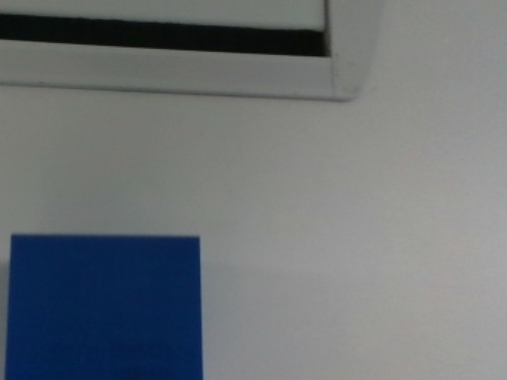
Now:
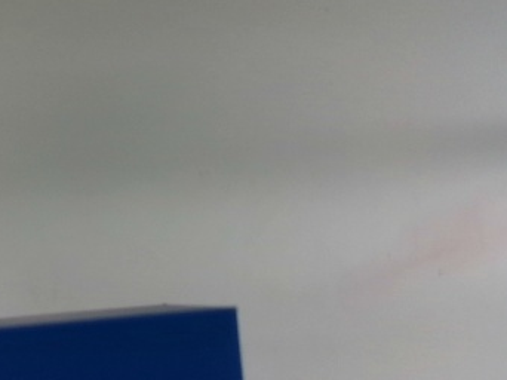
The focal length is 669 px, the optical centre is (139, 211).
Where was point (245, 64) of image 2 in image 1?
out of view
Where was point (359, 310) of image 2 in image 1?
out of view
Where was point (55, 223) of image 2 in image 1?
out of view
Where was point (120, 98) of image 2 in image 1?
out of view
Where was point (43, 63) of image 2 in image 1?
out of view
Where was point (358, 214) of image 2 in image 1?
out of view
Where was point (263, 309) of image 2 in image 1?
out of view
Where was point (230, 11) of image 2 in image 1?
out of view
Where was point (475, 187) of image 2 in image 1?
out of view
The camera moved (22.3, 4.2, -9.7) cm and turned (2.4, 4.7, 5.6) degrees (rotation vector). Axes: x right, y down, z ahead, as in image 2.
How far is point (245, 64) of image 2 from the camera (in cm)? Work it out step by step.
Same point in image 1: out of view, so can't triangulate
Depth ≈ 33.2 cm
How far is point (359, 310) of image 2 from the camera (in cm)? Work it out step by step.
Same point in image 1: out of view, so can't triangulate
Depth ≈ 31.8 cm
